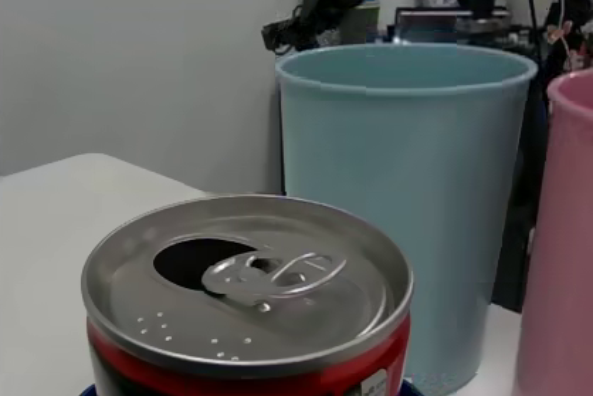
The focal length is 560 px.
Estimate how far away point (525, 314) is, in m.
0.321
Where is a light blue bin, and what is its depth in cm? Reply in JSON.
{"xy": [436, 152], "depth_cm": 30.8}
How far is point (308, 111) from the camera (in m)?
0.330
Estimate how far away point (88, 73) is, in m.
1.450
